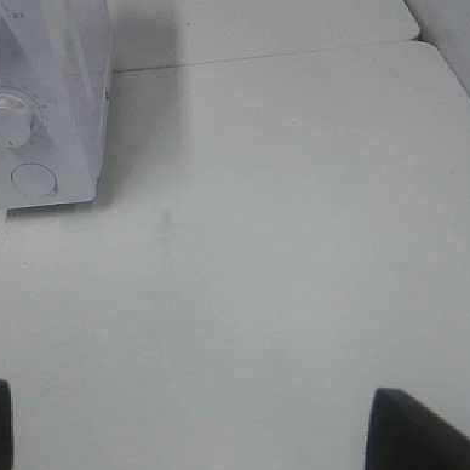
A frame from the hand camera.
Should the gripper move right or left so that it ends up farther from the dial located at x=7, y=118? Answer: right
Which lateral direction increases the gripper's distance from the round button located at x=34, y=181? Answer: right
